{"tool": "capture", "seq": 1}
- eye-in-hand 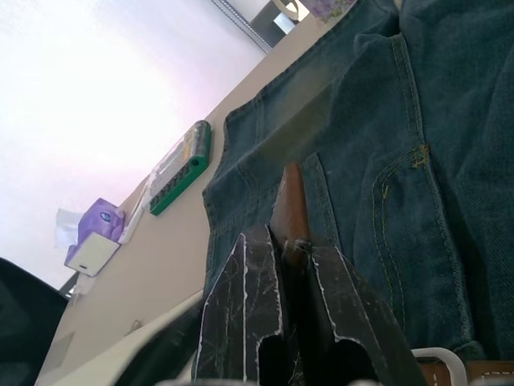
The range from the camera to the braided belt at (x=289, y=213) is 0.083 meters.
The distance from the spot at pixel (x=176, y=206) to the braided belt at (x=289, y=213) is 0.484 meters.
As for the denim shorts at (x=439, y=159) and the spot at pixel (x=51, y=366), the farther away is the spot at pixel (x=51, y=366).
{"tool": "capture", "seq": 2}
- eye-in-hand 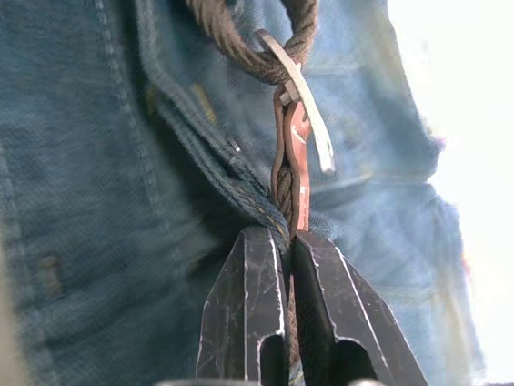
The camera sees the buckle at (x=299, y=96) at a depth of 0.106 meters.
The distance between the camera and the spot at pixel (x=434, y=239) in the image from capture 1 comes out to 0.186 meters.
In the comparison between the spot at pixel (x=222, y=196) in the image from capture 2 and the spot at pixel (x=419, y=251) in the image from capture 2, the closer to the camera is the spot at pixel (x=222, y=196) in the image from capture 2.
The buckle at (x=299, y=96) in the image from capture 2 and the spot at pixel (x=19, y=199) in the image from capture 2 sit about 0.078 meters from each other.
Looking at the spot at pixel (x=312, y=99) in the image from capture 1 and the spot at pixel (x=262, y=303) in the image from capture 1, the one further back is the spot at pixel (x=312, y=99) in the image from capture 1.
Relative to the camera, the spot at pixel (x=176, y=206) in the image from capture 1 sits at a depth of 0.548 meters.
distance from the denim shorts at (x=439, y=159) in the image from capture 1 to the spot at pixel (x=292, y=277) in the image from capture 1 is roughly 0.168 meters
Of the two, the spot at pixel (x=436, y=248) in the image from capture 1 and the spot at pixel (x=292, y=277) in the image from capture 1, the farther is the spot at pixel (x=436, y=248) in the image from capture 1.
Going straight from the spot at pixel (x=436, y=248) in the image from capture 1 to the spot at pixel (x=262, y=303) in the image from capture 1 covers 0.150 meters.
